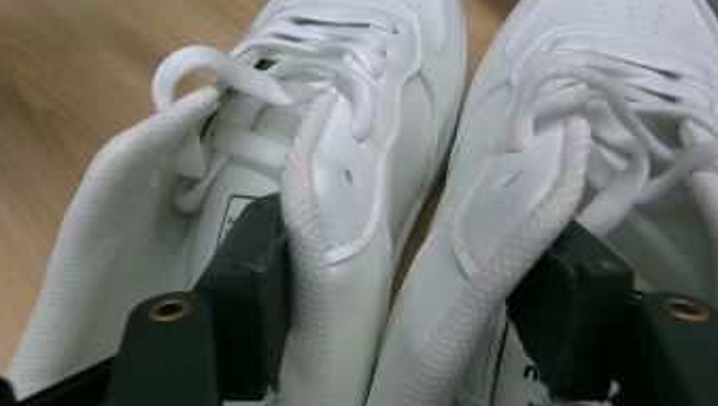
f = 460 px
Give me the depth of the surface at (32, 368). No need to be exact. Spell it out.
Ten centimetres
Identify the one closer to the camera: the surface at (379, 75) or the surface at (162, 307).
The surface at (162, 307)
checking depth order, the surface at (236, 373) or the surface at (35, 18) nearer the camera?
The surface at (236, 373)
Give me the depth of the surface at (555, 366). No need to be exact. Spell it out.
Seven centimetres
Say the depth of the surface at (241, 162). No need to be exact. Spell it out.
Twelve centimetres
